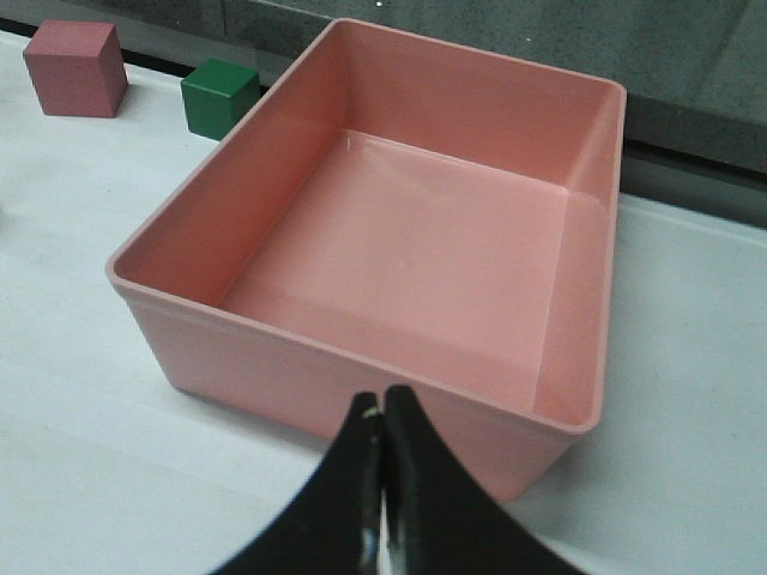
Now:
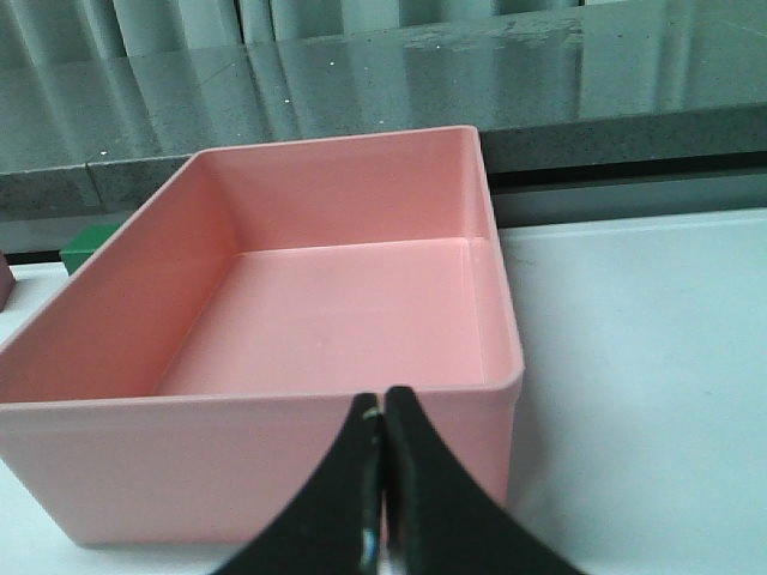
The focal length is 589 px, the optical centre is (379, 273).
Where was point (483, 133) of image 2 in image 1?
[630, 96]
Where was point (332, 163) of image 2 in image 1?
[466, 75]
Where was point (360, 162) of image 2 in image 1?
[494, 83]
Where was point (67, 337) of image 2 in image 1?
[197, 210]
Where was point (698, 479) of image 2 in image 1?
[693, 511]
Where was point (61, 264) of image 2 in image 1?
[173, 78]
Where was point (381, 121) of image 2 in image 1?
[528, 38]
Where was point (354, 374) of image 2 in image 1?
[426, 305]
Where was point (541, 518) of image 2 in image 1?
[552, 497]
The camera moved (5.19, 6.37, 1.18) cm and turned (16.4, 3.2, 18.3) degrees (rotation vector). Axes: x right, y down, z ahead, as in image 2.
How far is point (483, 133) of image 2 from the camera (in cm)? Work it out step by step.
Match in image 1: (630, 96)
Lens distortion: small
Corrected for the turn = (630, 96) rotated by (-16.4, -3.2, -18.3) degrees = (542, 210)
Shift in y = 210 - 133 = 77 px
Pixels from centre = 210 - 273 = -63 px
Depth = (focal length * move down - pixels from centre * move ahead) / shift = (589 * 6.37 - (-63) * 1.18) / 77 = (3751.93 - (-74.34)) / 77 = 3826.27 / 77 = 49.7 cm
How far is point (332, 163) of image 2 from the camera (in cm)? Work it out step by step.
Match in image 1: (466, 75)
Lens distortion: small
Corrected for the turn = (466, 75) rotated by (-16.4, -3.2, -18.3) degrees = (392, 237)
Shift in y = 237 - 163 = 74 px
Pixels from centre = 237 - 273 = -36 px
Depth = (focal length * move down - pixels from centre * move ahead) / shift = (589 * 6.37 - (-36) * 1.18) / 74 = (3751.93 - (-42.48)) / 74 = 3794.41 / 74 = 51.3 cm
